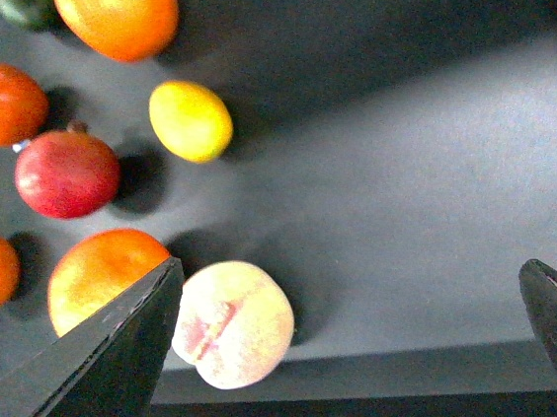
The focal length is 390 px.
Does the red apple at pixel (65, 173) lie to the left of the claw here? yep
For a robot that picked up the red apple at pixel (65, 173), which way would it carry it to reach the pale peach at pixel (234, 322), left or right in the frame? right
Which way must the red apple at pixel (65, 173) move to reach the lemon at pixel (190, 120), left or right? right
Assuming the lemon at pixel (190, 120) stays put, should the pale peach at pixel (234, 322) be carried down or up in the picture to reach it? up
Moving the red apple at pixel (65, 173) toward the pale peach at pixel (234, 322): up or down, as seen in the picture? down
